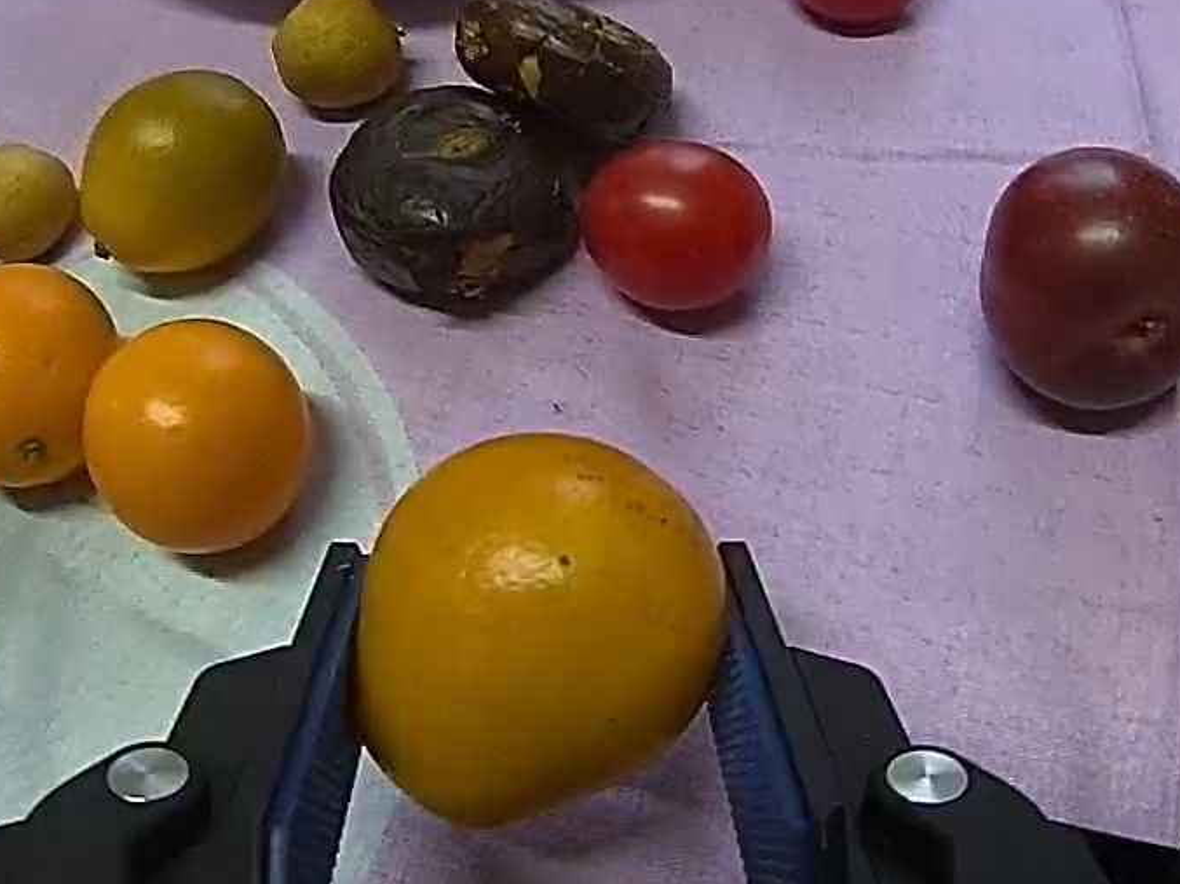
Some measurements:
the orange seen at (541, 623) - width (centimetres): 3.6
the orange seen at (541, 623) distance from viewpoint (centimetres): 9.3
